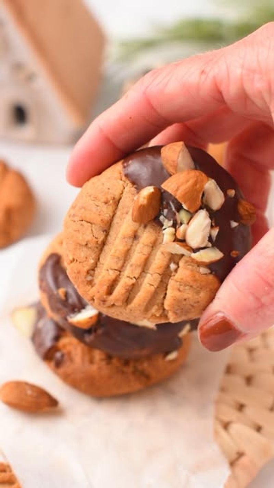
[request] Before I pick it up, is the chocolate-dipped cookie at column 156, row 234 wider than 11cm?
[reply] No.
[request] the sliced almond at column 187, row 188 how wide
[centimeters]
[reply] Best guess: 1.2cm.
